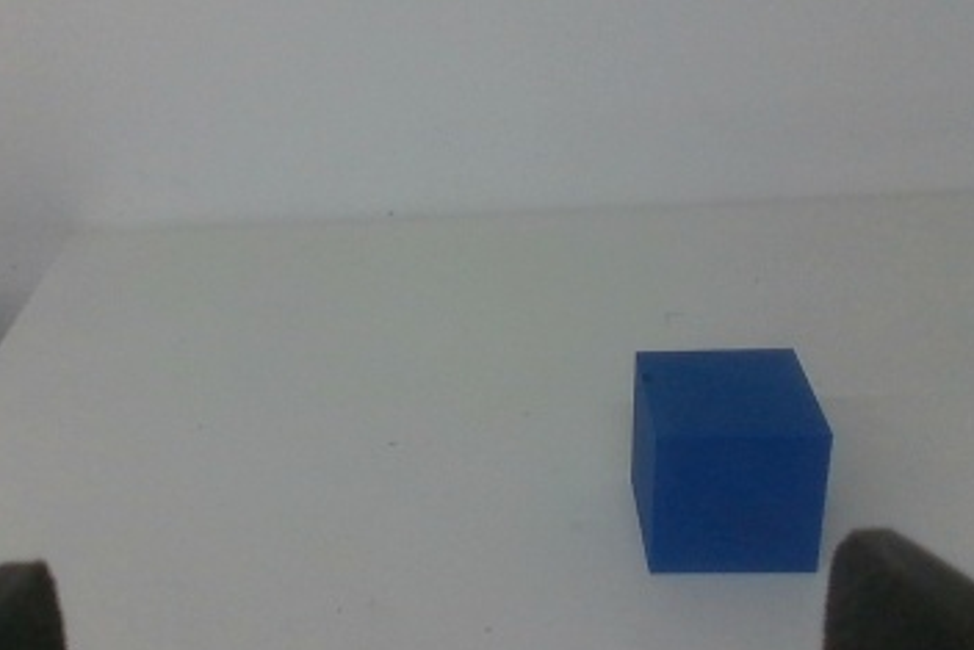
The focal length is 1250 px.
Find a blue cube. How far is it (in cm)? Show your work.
Pixel: (731, 443)
Opposite edges: (731, 352), (731, 571)
Size in the image = 571 - 352 = 219 px
Actual size ≈ 6.8 cm
Distance = focal length · actual size / size in the image = 1250 · 6.8 / 219 = 38.8 cm
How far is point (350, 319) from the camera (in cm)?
55.9
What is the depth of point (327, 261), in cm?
61.9
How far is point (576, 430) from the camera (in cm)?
46.5
